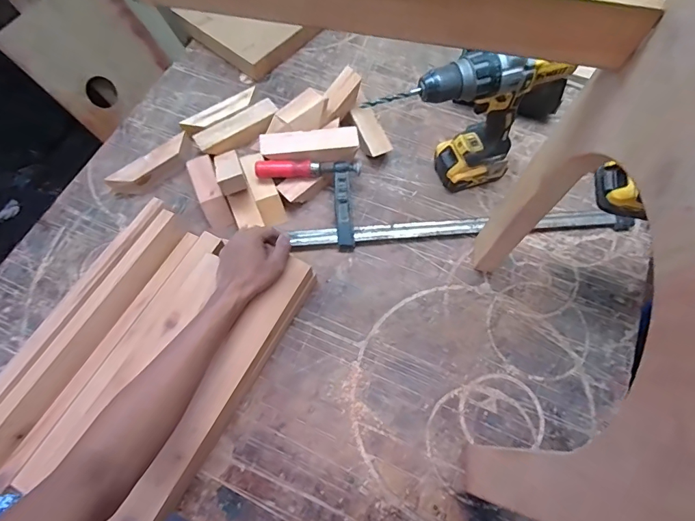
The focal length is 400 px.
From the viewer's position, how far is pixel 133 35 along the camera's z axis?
1587 mm

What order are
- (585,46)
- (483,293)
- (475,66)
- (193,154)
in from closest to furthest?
(585,46) → (475,66) → (483,293) → (193,154)

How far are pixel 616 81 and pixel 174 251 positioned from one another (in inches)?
22.88

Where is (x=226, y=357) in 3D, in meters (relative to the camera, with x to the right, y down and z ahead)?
(-0.161, 0.128, 0.534)

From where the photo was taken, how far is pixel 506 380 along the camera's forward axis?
587 mm

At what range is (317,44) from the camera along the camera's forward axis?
0.861 meters

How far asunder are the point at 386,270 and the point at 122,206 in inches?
18.70

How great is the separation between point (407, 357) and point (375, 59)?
621 mm

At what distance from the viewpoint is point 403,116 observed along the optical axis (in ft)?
2.568

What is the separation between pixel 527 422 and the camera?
564 mm

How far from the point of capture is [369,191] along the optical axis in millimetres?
713

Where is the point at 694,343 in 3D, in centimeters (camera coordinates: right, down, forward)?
(18.4, 4.4, 21.3)

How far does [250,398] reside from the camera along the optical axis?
582 mm

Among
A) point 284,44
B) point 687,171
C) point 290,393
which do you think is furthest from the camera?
point 284,44

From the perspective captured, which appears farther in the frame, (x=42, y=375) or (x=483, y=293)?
(x=483, y=293)

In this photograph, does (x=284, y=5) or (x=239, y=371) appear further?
(x=239, y=371)

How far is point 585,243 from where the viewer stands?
0.673 meters

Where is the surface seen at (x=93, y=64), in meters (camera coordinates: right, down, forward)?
(-0.950, -0.732, 1.504)

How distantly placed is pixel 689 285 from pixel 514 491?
269 mm

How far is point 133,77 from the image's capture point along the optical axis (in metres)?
1.626

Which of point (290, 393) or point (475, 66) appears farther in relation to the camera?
point (290, 393)

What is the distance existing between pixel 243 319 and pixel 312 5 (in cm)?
38.2

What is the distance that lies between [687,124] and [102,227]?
0.770m
